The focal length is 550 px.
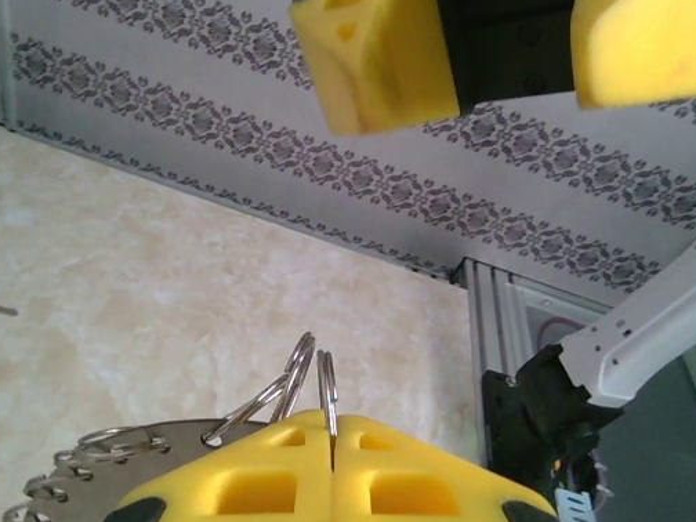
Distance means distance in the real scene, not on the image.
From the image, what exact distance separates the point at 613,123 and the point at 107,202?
0.644 m

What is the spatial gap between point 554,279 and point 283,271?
1.399 feet

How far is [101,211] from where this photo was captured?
663 mm

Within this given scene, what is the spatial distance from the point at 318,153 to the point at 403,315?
0.828 ft

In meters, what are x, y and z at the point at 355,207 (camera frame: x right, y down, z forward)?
(0.011, -0.079, 0.806)

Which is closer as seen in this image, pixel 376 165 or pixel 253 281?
pixel 253 281

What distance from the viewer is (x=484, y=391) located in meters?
0.651

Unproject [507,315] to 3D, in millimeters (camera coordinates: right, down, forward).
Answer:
(223, 76, 772)

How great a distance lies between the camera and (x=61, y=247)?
60.3 centimetres

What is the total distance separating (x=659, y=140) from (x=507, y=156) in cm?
18.4

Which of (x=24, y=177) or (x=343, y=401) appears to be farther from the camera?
(x=24, y=177)

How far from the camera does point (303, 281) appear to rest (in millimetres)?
691

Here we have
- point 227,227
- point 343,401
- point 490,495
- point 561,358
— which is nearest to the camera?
point 490,495

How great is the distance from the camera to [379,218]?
32.05 inches

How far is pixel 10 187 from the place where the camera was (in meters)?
0.641

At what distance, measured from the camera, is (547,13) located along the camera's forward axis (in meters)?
0.152

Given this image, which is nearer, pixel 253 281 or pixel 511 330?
pixel 253 281

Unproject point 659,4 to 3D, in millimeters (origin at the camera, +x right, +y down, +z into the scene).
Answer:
(47, -39, 82)

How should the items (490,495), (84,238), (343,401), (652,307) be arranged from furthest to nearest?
(84,238), (343,401), (652,307), (490,495)

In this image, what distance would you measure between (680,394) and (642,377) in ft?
1.215

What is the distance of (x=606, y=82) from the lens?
85 millimetres

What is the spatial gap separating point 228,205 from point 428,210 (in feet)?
0.967

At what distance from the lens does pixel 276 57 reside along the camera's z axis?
2.215 feet
